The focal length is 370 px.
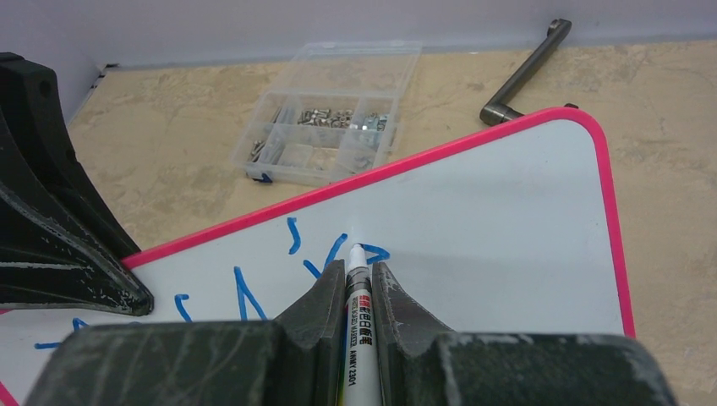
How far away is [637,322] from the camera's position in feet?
1.050

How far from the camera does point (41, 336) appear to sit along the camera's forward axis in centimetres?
19.0

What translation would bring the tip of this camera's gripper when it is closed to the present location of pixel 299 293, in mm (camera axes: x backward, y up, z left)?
(-45, -19, 33)

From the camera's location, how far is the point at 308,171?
46.0 cm

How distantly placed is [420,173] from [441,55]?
1.374 feet

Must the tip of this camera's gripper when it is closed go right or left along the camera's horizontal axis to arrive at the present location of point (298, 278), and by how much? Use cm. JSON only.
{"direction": "left", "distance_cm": 3.3}

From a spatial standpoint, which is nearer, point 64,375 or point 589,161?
point 64,375

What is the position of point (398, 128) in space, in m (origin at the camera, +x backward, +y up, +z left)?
(-0.474, 0.102, -0.043)

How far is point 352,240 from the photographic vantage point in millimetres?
187

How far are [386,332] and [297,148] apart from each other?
442 millimetres

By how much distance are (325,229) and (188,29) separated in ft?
2.043

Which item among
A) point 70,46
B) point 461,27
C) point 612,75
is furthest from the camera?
point 70,46

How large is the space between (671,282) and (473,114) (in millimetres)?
273

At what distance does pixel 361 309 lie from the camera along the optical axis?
0.110 metres

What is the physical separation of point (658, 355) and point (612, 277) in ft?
0.586

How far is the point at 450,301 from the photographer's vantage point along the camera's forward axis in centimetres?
19.7

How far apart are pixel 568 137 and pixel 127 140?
648 mm

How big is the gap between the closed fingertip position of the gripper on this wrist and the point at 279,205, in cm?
5.9

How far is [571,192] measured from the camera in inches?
7.36

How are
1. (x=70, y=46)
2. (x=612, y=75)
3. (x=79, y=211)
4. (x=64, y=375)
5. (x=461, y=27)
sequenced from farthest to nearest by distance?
(x=70, y=46) → (x=461, y=27) → (x=612, y=75) → (x=79, y=211) → (x=64, y=375)

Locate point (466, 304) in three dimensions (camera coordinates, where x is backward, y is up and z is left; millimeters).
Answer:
(-197, -52, -54)

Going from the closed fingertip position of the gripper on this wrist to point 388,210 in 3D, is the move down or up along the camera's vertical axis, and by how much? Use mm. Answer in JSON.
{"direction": "up", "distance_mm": 25}

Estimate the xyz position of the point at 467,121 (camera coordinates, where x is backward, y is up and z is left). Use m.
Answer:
(-0.465, 0.110, -0.129)

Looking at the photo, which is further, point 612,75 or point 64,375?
point 612,75

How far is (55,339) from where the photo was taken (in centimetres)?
19.0

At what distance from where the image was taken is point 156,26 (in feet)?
2.108

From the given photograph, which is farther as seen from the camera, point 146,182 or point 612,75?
point 146,182
